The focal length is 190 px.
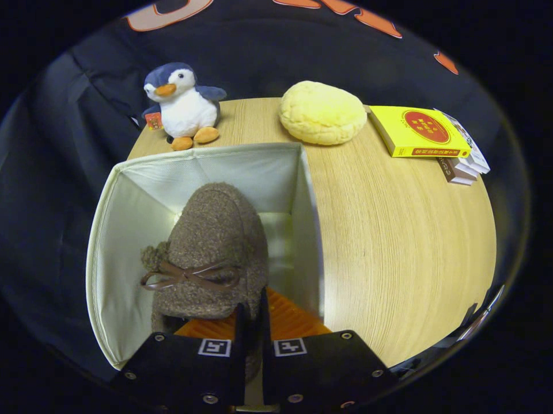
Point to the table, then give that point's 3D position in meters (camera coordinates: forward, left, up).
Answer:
(398, 230), at (0.300, -0.230, -0.046)

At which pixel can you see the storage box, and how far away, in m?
(110, 241), 0.132 m

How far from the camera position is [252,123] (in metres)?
0.411

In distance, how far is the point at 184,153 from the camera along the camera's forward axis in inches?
5.94

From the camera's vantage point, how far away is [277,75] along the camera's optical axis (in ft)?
1.414

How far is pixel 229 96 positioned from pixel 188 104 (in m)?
0.302

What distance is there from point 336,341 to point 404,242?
1.025ft

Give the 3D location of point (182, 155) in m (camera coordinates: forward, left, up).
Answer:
(0.151, 0.084, 0.055)

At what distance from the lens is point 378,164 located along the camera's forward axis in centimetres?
35.6

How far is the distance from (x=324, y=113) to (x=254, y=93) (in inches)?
14.38

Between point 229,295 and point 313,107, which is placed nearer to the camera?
point 229,295

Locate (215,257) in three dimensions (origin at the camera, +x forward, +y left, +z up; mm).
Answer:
(121, 41, -40)

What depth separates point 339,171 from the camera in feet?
1.151

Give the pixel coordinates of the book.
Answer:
[418, 132]

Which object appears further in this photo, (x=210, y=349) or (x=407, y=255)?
(x=407, y=255)

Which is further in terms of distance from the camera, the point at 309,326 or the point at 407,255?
the point at 407,255

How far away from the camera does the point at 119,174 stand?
152 mm

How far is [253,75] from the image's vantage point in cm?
43.9

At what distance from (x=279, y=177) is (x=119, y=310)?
242 millimetres

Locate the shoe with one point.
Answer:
(216, 247)

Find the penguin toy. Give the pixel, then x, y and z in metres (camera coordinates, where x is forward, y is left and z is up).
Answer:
[182,106], at (0.290, 0.177, 0.233)

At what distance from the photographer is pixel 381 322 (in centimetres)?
23.3
